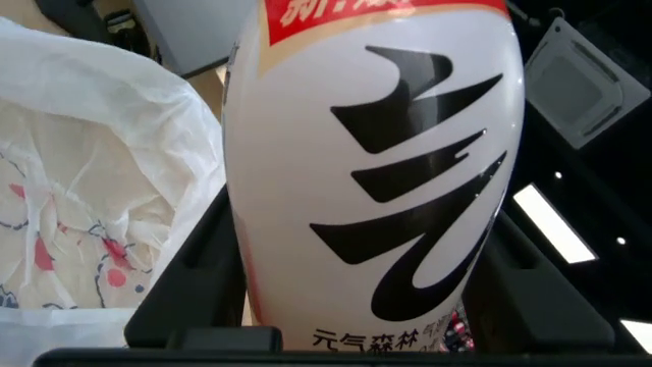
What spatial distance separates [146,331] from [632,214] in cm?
358.4

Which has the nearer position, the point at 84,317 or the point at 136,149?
the point at 84,317

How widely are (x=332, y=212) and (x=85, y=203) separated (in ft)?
1.132

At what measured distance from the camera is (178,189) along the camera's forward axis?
386 millimetres

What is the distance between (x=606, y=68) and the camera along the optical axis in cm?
220.3

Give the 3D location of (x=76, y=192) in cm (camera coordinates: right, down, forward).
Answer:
(-23.7, 0.9, 31.7)

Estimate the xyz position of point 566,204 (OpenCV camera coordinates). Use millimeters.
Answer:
(2280, 204, 3114)

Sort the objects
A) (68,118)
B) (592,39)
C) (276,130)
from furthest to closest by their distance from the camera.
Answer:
(592,39), (68,118), (276,130)

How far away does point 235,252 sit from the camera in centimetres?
8.5

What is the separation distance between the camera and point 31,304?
212 mm

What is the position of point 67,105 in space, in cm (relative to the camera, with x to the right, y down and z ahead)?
(-24.3, -7.3, 31.3)

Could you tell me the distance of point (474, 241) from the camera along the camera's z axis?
7.5 centimetres

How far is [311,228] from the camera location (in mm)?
66

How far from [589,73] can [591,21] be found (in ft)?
1.191

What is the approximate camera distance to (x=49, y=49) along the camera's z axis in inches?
10.20

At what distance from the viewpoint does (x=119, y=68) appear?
322mm

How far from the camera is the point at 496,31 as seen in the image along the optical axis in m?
0.062

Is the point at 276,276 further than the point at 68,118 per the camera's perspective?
No

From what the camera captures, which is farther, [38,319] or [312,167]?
[38,319]

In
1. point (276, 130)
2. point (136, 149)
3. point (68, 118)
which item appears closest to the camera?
point (276, 130)

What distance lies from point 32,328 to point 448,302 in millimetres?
230

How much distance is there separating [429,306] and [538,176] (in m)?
3.797

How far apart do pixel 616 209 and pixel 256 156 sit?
358.4 cm
